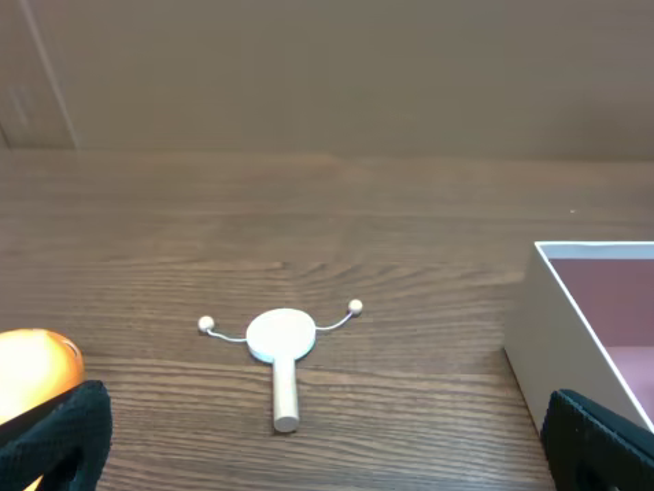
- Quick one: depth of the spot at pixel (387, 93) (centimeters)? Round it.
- 56 cm
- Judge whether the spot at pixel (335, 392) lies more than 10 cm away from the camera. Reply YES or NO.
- YES
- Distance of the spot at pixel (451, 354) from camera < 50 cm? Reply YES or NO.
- YES
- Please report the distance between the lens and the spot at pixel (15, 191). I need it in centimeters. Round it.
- 54 cm
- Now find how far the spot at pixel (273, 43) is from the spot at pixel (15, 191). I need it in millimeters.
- 361 mm
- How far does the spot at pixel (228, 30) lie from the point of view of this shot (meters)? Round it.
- 0.54 m
